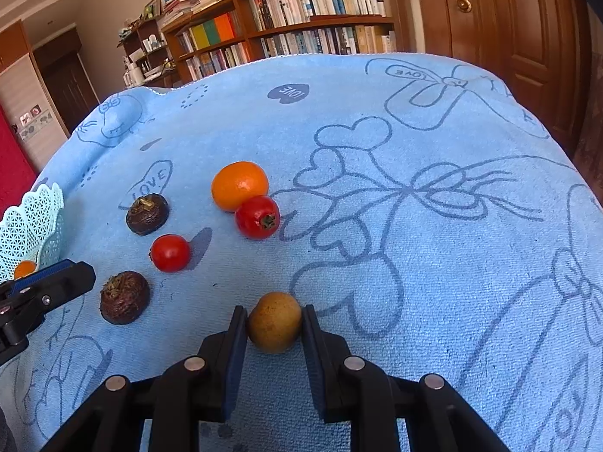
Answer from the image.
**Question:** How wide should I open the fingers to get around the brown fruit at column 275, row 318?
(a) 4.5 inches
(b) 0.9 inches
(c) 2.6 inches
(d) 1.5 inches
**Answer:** (b) 0.9 inches

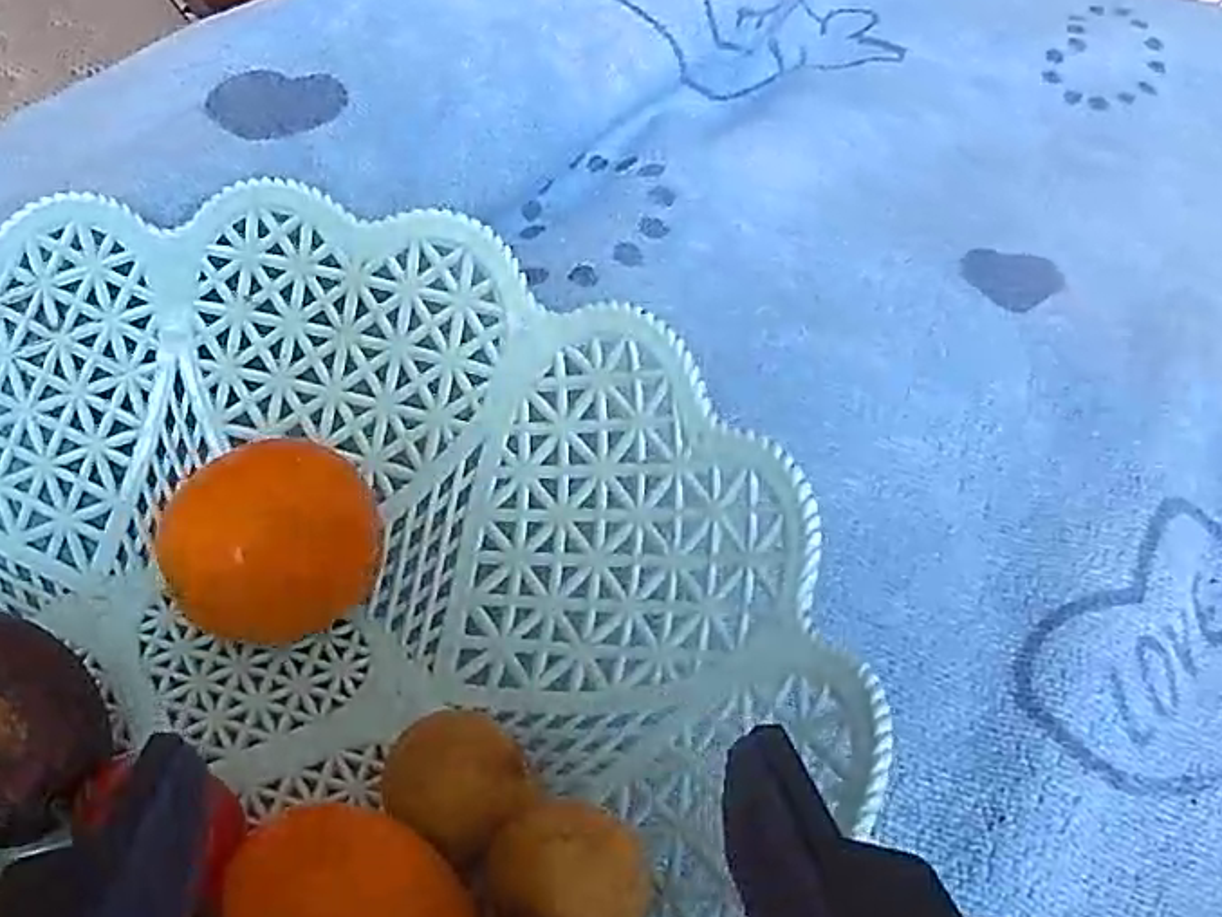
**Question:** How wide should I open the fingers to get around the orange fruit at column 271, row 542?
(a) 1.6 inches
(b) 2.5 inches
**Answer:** (a) 1.6 inches

